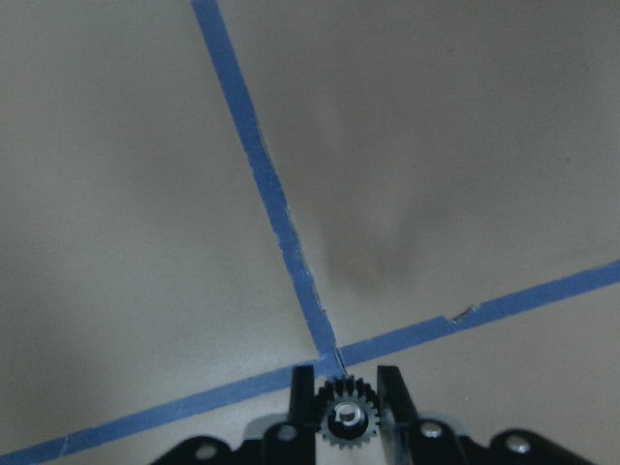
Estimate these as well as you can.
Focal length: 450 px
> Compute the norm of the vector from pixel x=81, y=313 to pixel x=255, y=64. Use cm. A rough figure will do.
Around 14 centimeters.
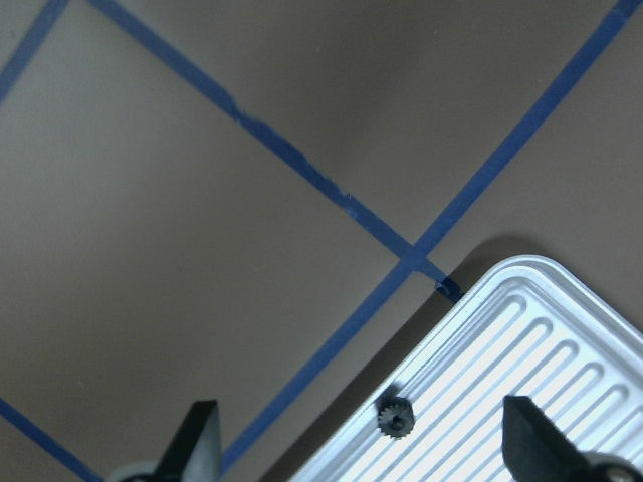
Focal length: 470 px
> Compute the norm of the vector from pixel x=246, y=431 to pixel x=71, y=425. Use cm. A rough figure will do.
Around 11 centimeters.
